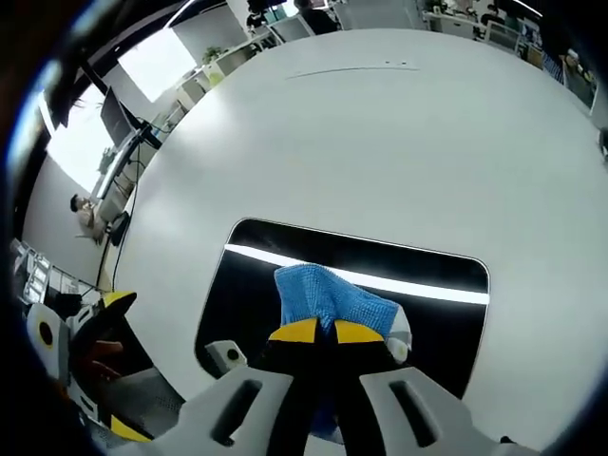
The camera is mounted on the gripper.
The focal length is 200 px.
1. In this photo, does the white counter located at 381,142 lie less than 43 centimeters from the point the shot was taken from? Reply YES or NO.
YES
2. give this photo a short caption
gripper reaching for a blue cloth in an office
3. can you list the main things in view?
white table, shiny black panel, blue cloth, grippers, office background
4. Depth-wise, the surface at 257,142 or the surface at 441,177: which comes first?
the surface at 441,177
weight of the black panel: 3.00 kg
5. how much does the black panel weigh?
3.00 kg
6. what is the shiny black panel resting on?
the shiny black panel is resting on the white table.
7. What's the depth to the blue cleaning cloth located at 328,296 in cm?
11.3 centimeters
8. Tell me the distance from the viewpoint to the surface at 184,377. Report lengths in cm.
14.3 centimeters
